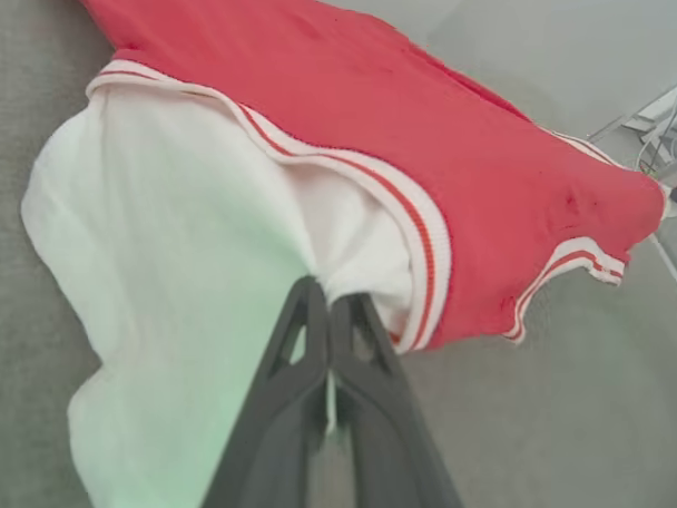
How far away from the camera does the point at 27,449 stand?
166 millimetres

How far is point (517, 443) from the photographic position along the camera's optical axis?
29.5 cm

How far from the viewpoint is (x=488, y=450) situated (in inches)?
11.04

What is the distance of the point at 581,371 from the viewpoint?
0.360 m

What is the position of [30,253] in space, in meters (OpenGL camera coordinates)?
(-0.110, 0.000, -0.193)

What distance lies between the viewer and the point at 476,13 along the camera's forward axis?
66.9 centimetres

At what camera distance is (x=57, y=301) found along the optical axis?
19.1 cm

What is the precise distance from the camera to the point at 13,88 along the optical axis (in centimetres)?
22.3

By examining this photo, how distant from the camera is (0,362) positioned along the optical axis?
0.172m

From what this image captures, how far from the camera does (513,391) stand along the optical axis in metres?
0.311
